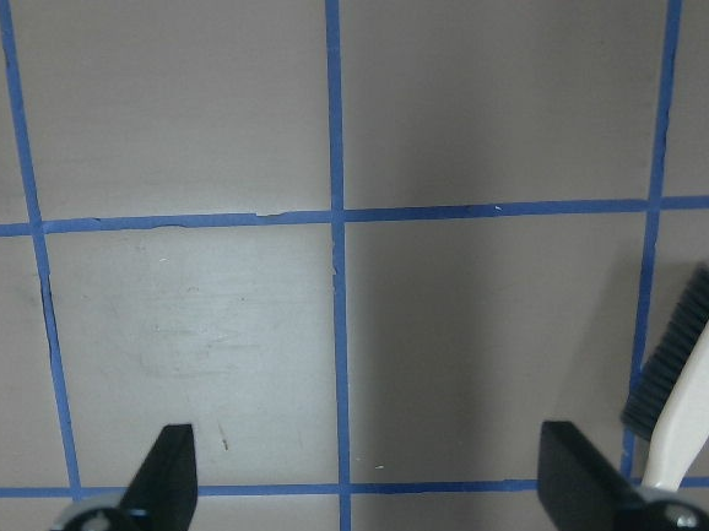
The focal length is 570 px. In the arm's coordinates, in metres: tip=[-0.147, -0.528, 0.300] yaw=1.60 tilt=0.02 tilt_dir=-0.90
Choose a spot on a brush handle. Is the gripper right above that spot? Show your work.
Brush handle: pixel (680, 434)
Going straight down, the gripper lands at: (356, 258)
Error right in the picture ≈ 0.234 m
Error up in the picture ≈ -0.125 m
Picture right, in the arm's axes = (cos(yaw), sin(yaw)) = (cos(1.60), sin(1.60)) = (-0.029, 1.000)
Picture up, in the arm's axes = (-sin(yaw), cos(yaw)) = (-1.000, -0.029)
Move = error right × picture right + error up × picture up = 0.234 × (-0.029, 1.000) + (-0.125) × (-1.000, -0.029) = (0.118, 0.238) m
New position = tip + move = (-0.147, -0.528) + (0.118, 0.238) = (-0.029, -0.290) m
Distance to move = √(0.118² + 0.238²) = 0.266 m
Lined up (within 0.02 m)? 0.266 ≥ 0.02, so no
